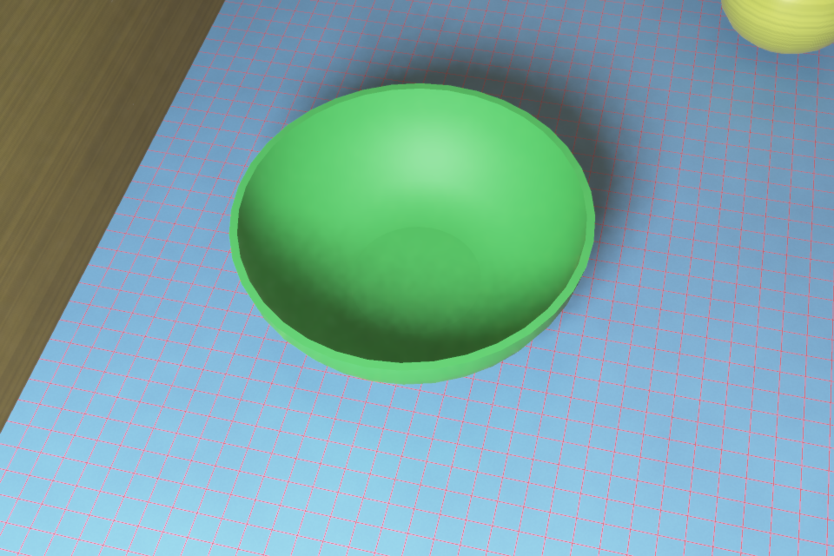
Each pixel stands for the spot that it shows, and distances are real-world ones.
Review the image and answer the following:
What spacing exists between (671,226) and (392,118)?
0.126 m

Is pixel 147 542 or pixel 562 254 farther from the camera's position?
pixel 562 254

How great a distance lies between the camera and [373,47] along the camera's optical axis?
517 mm

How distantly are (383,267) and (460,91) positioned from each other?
0.078 m

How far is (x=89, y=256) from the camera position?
44.7 centimetres

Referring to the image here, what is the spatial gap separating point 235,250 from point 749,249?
0.685 feet

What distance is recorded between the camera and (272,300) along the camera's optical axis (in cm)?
40.1

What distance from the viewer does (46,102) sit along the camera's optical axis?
393mm

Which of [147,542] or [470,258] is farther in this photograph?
[470,258]

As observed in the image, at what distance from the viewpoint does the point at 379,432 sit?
0.396m

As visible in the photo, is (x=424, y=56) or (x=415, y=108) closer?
(x=415, y=108)

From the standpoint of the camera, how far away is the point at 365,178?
0.449m

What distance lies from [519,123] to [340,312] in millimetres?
104

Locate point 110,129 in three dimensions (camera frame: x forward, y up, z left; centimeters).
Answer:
(44.5, 6.2, 12.8)

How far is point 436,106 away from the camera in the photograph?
17.28 inches

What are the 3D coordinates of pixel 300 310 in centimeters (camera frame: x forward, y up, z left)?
(41.1, -1.3, 4.5)

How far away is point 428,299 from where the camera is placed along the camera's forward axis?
42.5 cm
